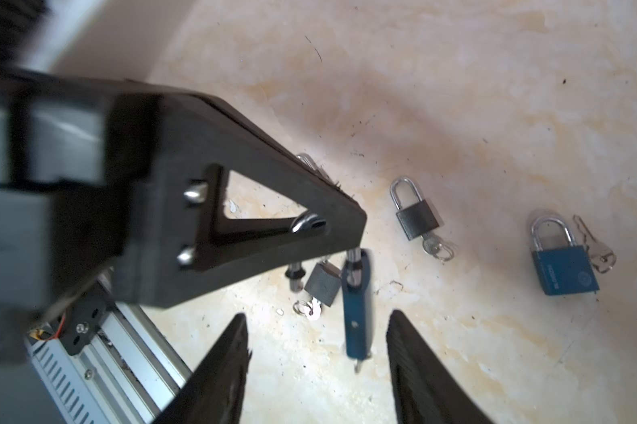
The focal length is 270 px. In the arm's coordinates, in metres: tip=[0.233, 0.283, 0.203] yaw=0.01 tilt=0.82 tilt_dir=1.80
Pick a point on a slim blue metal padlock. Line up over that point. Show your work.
Slim blue metal padlock: pixel (357, 308)
Going straight down, the gripper lands at: (357, 294)
Offset right in the picture ≈ 0.013 m
Offset up in the picture ≈ 0.005 m (measured parallel to the ground, though from here the point appears below the landing spot)
Picture right, in the arm's axes = (cos(yaw), sin(yaw)) = (cos(0.01), sin(0.01)) = (1.000, 0.010)
Picture up, in the arm's axes = (-sin(yaw), cos(yaw)) = (-0.010, 1.000)
Move = offset right × picture right + offset up × picture up = 0.013 × (1.000, 0.010) + 0.005 × (-0.010, 1.000) = (0.013, 0.005) m
Target = tip + move = (0.233, 0.283) + (0.013, 0.005) = (0.246, 0.288) m
Length of the move = √(0.013² + 0.005²) = 0.014 m
Lined up before moving (within 0.02 m)? 0.014 < 0.02, so yes
